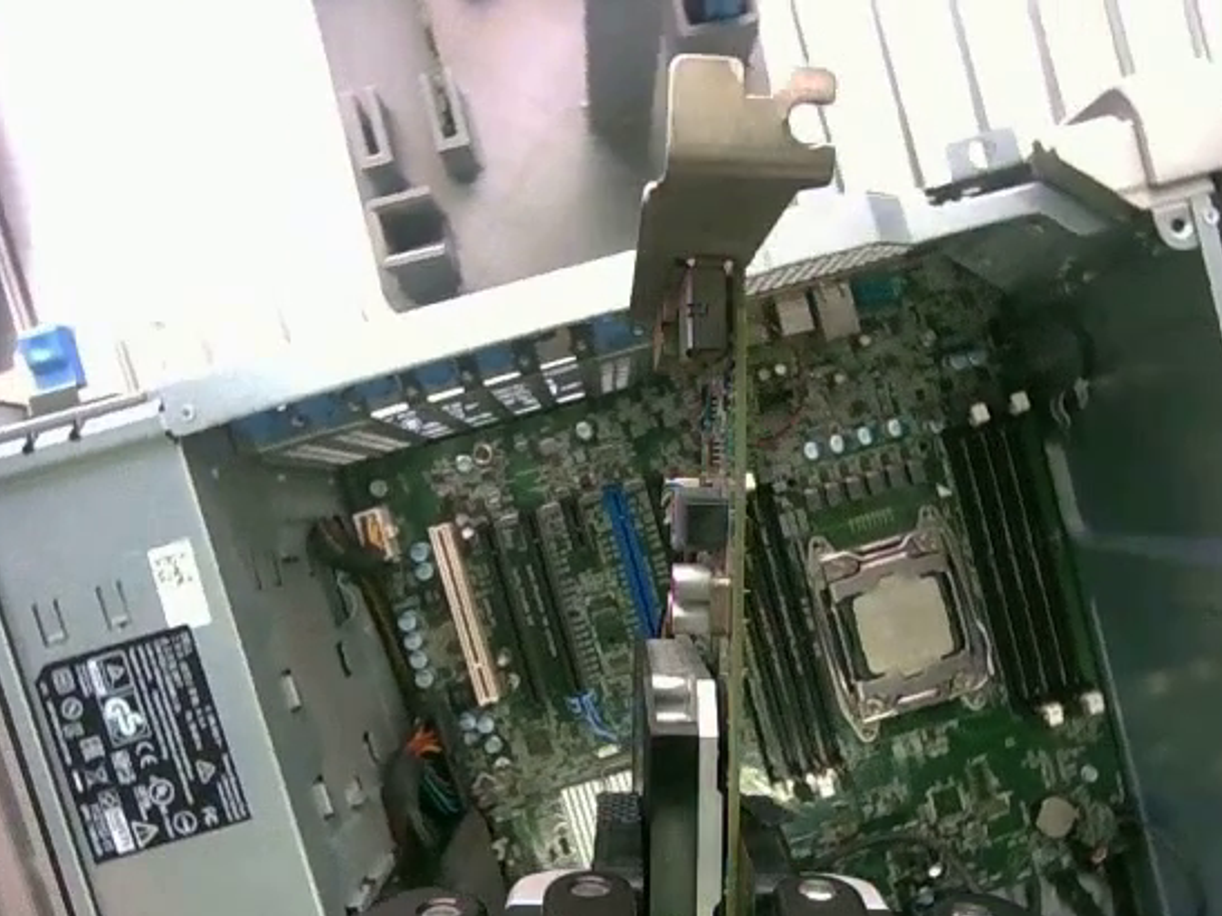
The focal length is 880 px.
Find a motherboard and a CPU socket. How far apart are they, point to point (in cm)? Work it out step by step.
Motherboard: at (928, 736), depth ~ 42.8 cm
CPU socket: at (894, 608), depth ~ 41.8 cm
Offset across the image ~ 6.6 cm
Depth offset = 42.8 - 41.8 = 1.0 cm
Total distance = sqrt(offset across the image**2 + depth offset**2) = sqrt(6.6**2 + 1.0**2) = 6.7 cm
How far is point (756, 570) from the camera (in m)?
0.42
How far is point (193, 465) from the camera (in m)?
0.27
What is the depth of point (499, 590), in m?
0.42
